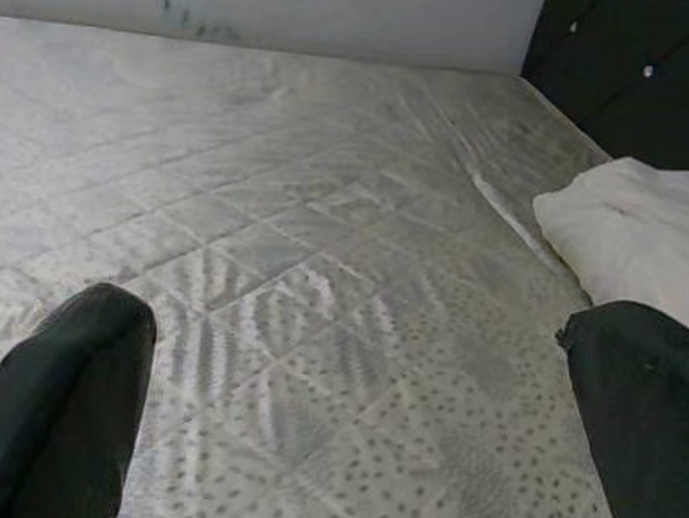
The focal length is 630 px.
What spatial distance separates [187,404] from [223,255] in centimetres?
23.9

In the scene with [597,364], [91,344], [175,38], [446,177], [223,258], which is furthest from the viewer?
[175,38]

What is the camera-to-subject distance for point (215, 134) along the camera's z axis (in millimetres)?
1020

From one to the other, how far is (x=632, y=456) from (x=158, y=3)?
145.4cm

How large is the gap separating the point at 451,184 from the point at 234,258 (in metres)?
0.43

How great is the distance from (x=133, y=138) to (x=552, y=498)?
75.2cm

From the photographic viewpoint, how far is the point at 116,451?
0.08 metres

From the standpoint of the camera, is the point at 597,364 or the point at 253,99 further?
the point at 253,99

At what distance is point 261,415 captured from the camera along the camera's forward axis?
568 millimetres

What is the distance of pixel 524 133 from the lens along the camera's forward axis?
127.1 centimetres

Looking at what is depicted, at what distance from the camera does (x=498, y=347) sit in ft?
2.37

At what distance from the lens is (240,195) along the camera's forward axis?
0.88 m

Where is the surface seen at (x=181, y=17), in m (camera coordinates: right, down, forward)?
(-0.350, -0.515, 1.377)

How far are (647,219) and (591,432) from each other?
2.445 ft

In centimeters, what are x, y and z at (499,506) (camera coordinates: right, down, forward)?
(13.2, 21.2, 54.1)

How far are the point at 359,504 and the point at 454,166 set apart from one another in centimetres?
69.9

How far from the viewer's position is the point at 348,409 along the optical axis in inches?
23.44

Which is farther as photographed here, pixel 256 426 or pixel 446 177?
pixel 446 177

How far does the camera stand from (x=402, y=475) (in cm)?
54.6

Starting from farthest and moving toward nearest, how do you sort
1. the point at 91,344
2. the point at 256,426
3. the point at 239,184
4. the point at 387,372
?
the point at 239,184 > the point at 387,372 > the point at 256,426 > the point at 91,344

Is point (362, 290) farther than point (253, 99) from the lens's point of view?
No

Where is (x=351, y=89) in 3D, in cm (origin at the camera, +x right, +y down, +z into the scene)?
(1.3, -33.6, 129.5)

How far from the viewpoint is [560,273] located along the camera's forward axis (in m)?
0.88
